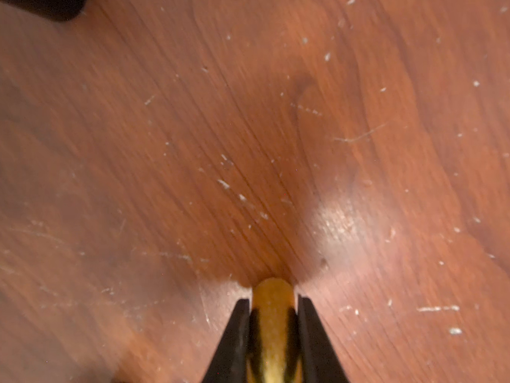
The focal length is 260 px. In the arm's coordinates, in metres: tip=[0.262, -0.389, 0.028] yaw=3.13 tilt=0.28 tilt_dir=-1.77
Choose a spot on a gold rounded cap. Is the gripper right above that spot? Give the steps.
Gold rounded cap: at (274, 294)
Going straight down, the gripper lands at: (275, 306)
Gap right in the picture ≈ -0.001 m
Gap up in the picture ≈ 0.006 m
Picture right, in the arm's axes = (cos(yaw), sin(yaw)) = (cos(3.13), sin(3.13)) = (-1.000, 0.012)
Picture up, in the arm's axes = (-sin(yaw), cos(yaw)) = (-0.012, -1.000)
Move = gap right · picture right + gap up · picture up = -0.001 · (-1.000, 0.012) + 0.006 · (-0.012, -1.000) = (0.001, -0.006) m
New position = tip + move = (0.262, -0.389) + (0.001, -0.006) = (0.263, -0.395) m
Length of the move = √(0.001² + (-0.006)²) = 0.006 m
Lined up (within 0.02 m)? 0.006 < 0.02, so yes
